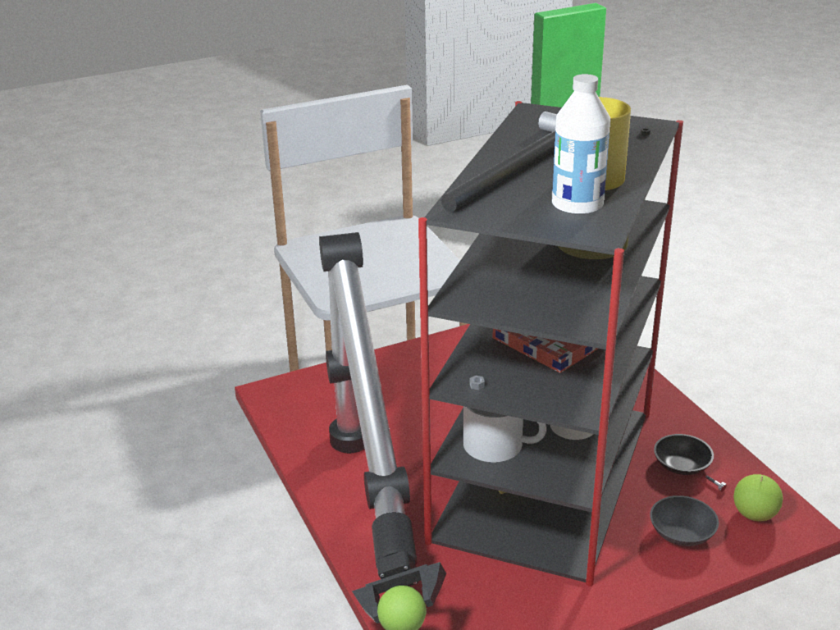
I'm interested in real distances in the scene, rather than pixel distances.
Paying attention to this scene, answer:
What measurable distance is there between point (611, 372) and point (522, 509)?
41.7cm

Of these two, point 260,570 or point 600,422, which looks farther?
point 260,570

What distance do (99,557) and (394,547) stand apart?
142.0 centimetres

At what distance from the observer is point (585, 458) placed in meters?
1.636

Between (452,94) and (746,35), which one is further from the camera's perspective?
(746,35)

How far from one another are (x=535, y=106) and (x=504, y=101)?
315.9 cm

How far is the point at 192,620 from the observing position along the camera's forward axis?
2498mm

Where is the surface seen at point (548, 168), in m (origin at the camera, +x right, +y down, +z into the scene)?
(0.178, -0.203, 1.525)

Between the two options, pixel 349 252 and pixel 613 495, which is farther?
pixel 613 495

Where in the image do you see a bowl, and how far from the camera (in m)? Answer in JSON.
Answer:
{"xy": [683, 454], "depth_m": 1.859}

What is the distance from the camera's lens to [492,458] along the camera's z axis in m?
1.628

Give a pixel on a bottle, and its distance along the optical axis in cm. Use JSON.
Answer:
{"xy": [581, 149], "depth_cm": 136.1}

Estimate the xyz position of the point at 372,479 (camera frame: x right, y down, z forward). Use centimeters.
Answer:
(-6.9, 23.9, 159.8)

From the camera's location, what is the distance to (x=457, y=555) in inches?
65.76

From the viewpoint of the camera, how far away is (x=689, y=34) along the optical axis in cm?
598.8

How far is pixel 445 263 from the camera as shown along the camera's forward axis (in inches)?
115.84

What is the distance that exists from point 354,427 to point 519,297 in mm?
495

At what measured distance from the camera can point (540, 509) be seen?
1745 mm

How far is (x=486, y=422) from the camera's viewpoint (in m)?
1.595
